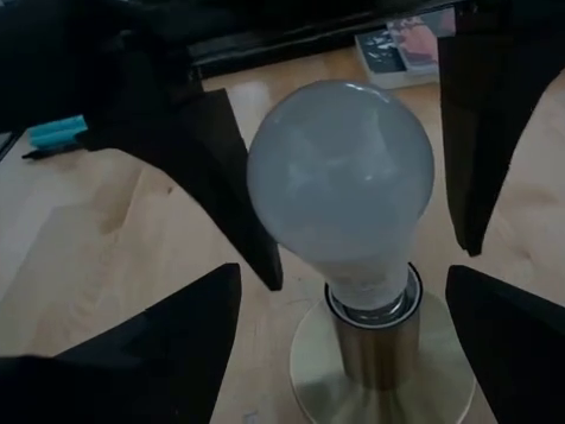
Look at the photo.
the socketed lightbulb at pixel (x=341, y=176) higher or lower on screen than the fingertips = higher
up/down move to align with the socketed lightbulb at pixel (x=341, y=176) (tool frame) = up 2.7 centimeters
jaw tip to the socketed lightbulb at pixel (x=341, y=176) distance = 2.9 centimeters
